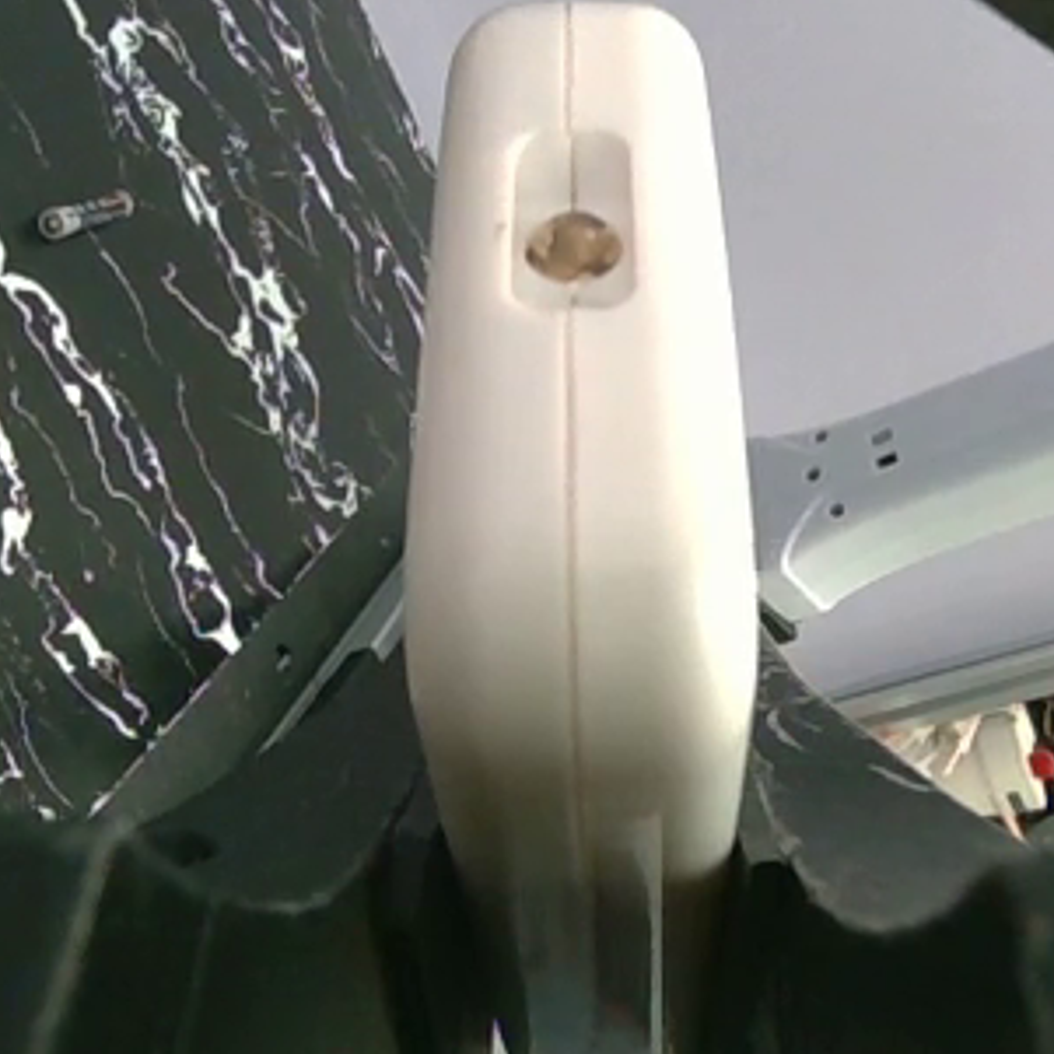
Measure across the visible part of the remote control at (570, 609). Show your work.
True span ≈ 1.7 cm
Edges: (404, 609), (754, 609)
Apparent span = 754 - 404 = 350 px
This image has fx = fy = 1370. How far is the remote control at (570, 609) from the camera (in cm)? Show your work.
Depth = focal length × true span / apparent span = 1370 × 1.7 / 350 = 6.7 cm
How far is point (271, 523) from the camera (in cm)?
51.1
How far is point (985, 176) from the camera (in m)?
0.80
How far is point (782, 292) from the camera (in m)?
0.85
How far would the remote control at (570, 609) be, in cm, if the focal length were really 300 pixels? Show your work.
Depth = focal length × true span / apparent span = 300 × 1.7 / 350 = 1.5 cm
